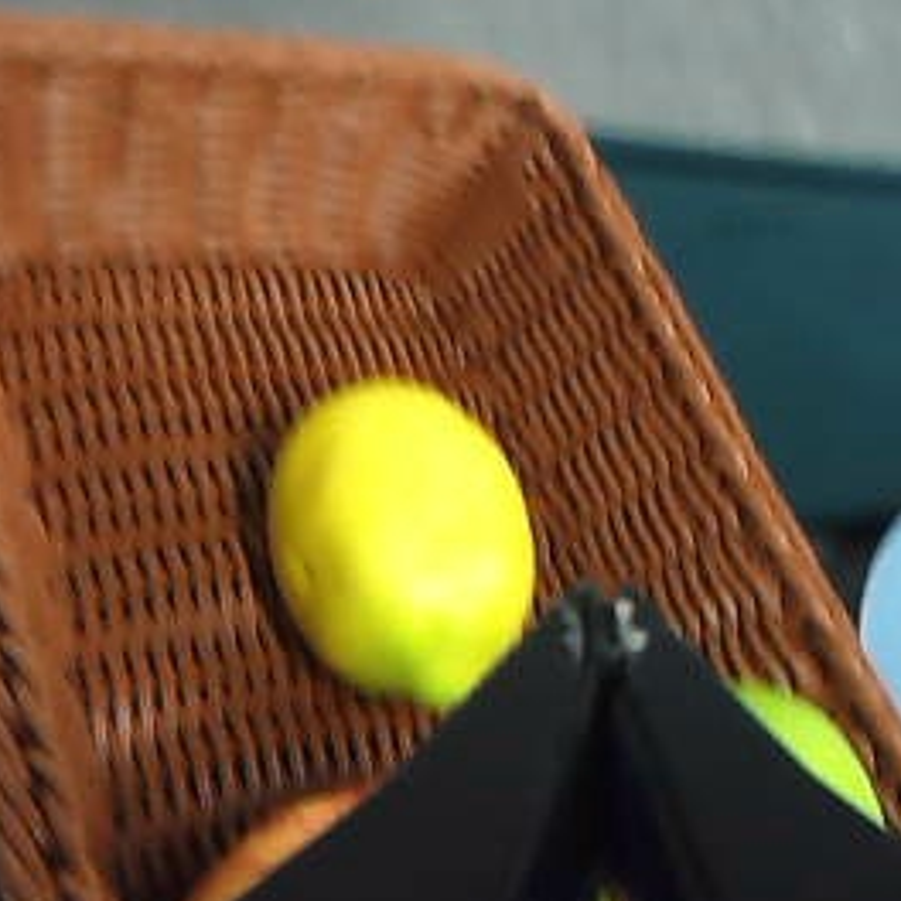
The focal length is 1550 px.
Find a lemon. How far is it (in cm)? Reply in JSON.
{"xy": [401, 540], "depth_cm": 32.6}
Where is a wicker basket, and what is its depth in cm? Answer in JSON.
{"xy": [1, 291], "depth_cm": 37.8}
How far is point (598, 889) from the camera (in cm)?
11.7
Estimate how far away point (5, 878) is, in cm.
24.7
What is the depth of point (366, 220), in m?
0.443
